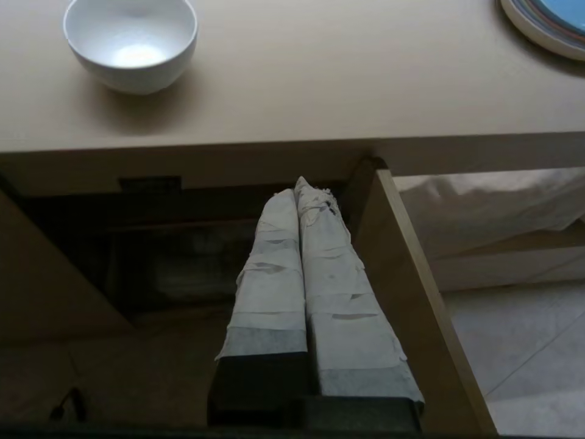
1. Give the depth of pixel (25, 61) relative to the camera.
377 mm
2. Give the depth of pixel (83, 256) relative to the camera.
655 mm
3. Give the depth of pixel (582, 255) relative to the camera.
1158 mm
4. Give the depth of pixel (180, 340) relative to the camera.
1177 mm
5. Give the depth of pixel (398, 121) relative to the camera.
431 mm
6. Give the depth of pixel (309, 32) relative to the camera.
472 mm
